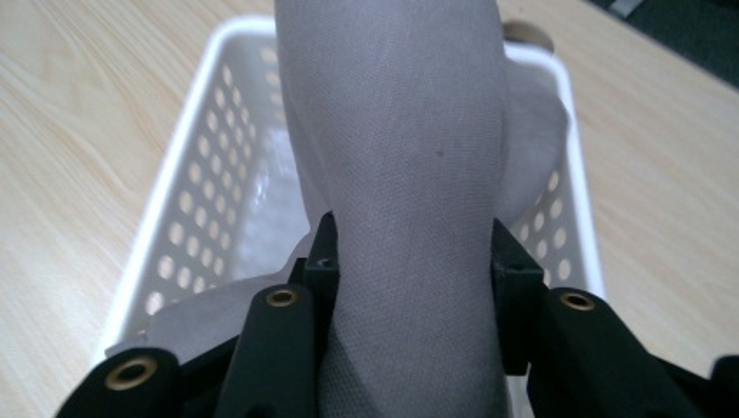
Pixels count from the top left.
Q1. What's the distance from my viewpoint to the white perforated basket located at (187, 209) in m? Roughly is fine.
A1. 0.16

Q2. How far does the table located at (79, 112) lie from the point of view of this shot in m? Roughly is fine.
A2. 0.24

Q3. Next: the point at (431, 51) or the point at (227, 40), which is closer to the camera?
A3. point at (431, 51)

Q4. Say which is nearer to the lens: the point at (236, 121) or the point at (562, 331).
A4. point at (562, 331)

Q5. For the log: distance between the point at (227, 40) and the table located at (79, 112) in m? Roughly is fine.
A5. 0.14

